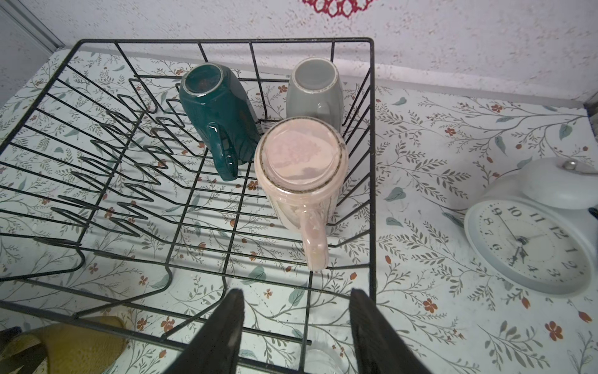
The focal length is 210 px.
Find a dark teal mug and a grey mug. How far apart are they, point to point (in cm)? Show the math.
Dark teal mug: pixel (217, 109), depth ≈ 23.8 cm
Grey mug: pixel (315, 88), depth ≈ 23.4 cm
Offset in the image plane ≈ 11.3 cm
Depth offset = 23.8 - 23.4 = 0.4 cm
Straight-line distance = √(offset in the image plane² + depth offset²) = √(11.3² + 0.4²) = 11.3 cm
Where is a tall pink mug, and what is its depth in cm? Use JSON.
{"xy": [301, 161], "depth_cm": 18.1}
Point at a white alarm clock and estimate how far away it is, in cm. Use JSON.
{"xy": [530, 240], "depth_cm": 20.8}
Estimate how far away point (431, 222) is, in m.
0.288
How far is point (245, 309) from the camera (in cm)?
26.8
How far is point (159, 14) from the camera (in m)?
0.423
